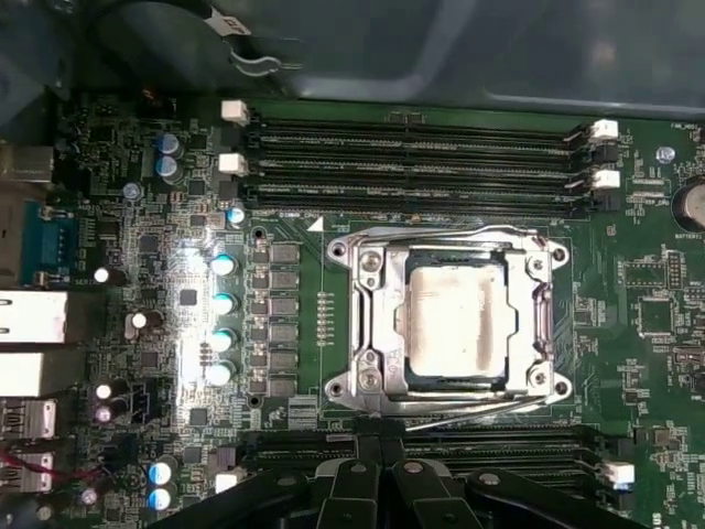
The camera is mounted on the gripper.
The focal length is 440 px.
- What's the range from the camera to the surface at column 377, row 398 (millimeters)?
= 176
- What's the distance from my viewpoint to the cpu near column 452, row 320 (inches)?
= 6.9
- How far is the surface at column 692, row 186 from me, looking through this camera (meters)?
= 0.192
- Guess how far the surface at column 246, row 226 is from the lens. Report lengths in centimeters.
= 17.9
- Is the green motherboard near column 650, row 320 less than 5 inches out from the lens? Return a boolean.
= False
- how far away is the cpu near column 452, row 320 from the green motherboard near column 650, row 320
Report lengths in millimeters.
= 94
